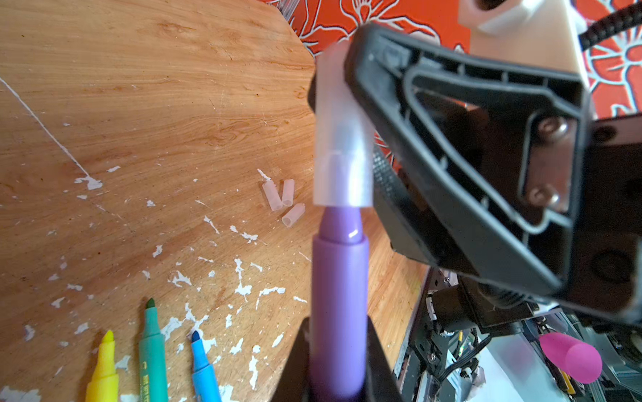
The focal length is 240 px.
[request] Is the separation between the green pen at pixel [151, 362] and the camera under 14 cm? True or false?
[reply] False
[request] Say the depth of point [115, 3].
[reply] I'd say 32.2 cm.
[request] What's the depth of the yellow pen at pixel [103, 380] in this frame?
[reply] 16.1 cm from the camera.
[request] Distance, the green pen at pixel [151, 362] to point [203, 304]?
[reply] Straight line: 5.2 cm.
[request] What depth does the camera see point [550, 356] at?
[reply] Close to 59.3 cm.
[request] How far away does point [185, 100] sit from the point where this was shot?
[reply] Close to 32.0 cm.
